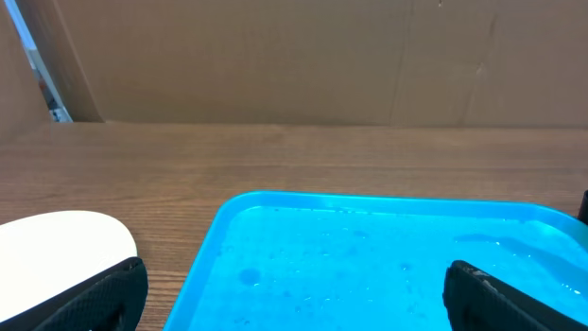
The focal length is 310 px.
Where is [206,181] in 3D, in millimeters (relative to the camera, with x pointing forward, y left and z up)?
(446, 126, -23)

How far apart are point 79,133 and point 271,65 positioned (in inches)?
15.53

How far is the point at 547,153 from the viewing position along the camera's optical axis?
1.662ft

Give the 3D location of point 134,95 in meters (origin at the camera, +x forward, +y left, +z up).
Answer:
(0.657, 0.341, 0.151)

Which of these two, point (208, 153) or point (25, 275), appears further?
point (208, 153)

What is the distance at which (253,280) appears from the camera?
292 millimetres

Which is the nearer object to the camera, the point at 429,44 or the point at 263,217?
the point at 263,217

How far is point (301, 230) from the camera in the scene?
351 millimetres

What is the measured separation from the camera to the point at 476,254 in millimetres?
316

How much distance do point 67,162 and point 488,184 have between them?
0.648m

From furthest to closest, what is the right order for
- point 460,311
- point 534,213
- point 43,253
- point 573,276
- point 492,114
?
1. point 492,114
2. point 534,213
3. point 43,253
4. point 573,276
5. point 460,311

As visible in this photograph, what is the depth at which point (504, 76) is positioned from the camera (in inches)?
21.57

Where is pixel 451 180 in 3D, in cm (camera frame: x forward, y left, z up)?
(44.0, -22.7, -2.1)

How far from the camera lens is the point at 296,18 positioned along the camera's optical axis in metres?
0.524

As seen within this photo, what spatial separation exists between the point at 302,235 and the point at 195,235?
121 millimetres

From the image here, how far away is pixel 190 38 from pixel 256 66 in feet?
0.433

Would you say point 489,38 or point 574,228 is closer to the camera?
point 574,228

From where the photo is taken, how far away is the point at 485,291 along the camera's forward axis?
7.5cm

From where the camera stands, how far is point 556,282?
285 millimetres

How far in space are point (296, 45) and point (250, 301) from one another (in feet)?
1.429

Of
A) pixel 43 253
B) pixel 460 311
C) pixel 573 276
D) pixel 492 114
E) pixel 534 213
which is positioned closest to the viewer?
pixel 460 311

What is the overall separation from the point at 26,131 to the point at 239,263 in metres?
0.582

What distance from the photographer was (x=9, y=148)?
545mm
